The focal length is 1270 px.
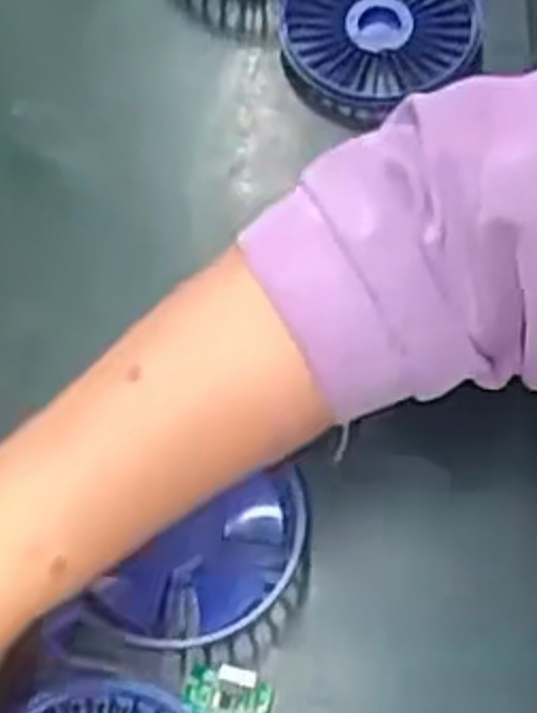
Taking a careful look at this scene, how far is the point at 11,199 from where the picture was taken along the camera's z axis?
21.59 inches

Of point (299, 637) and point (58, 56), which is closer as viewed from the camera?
point (299, 637)

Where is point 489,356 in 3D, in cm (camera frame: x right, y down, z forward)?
(7.5, 0.0, 42.9)

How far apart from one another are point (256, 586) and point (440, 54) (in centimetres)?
25.2

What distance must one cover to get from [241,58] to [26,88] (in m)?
0.096

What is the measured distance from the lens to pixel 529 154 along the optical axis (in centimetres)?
36.7

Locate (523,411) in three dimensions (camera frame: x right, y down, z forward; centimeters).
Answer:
(9.4, 2.0, 46.3)

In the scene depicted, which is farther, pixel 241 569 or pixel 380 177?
pixel 241 569

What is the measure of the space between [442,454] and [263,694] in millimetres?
110

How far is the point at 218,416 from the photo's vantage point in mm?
389

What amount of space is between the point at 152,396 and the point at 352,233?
0.081 meters

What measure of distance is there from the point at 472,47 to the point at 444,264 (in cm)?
19.7

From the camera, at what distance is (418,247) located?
0.399 metres

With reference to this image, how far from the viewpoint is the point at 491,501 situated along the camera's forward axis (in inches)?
18.42

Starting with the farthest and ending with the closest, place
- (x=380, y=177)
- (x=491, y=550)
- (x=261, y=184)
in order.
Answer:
(x=261, y=184) > (x=491, y=550) > (x=380, y=177)

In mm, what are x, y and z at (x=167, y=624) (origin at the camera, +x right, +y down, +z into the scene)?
(-36, 97, 460)

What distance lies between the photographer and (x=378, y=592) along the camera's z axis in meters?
0.468

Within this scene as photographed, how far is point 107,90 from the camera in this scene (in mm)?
566

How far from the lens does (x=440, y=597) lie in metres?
0.464

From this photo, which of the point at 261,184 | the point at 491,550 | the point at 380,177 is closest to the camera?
the point at 380,177

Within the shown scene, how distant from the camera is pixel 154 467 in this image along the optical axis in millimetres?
381

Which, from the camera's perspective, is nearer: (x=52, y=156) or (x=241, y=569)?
(x=241, y=569)
